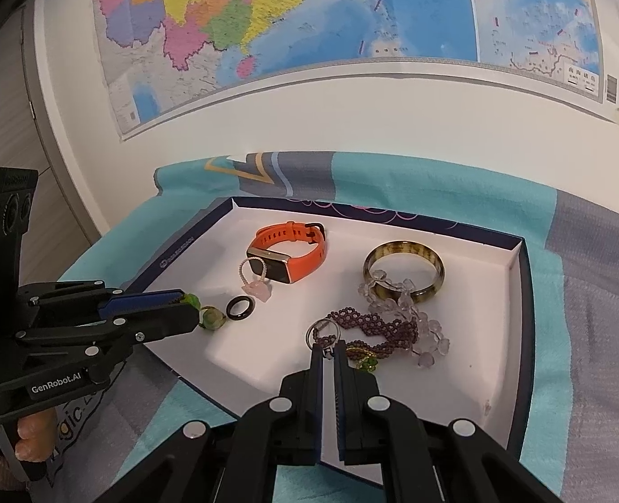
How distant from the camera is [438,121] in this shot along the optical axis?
0.778ft

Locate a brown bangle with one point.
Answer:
[402,267]

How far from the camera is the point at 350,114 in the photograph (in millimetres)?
284

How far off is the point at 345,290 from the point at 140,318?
0.14m

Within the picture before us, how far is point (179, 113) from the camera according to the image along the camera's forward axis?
16.46 inches

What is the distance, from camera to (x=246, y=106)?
0.35m

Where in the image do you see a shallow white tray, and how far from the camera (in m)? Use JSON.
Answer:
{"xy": [413, 390], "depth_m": 0.130}

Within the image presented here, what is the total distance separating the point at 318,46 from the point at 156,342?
335mm

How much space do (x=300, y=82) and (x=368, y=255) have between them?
0.741 feet

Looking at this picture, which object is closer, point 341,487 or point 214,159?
point 341,487

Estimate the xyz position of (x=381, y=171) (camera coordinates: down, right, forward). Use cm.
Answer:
(-8.9, 7.7, 28.8)

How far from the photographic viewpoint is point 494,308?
15.7cm

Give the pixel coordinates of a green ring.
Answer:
(213, 318)

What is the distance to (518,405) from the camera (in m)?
0.09

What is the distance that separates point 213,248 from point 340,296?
0.15 meters

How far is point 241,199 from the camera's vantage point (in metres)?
0.30

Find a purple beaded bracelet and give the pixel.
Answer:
(368,328)

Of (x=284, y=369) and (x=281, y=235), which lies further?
(x=281, y=235)

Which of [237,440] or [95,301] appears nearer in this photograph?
[237,440]

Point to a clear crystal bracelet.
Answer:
[407,314]

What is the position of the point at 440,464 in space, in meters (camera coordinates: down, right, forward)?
(0.061, 0.038, 0.055)

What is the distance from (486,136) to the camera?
8.47 inches

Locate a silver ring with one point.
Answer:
[321, 331]
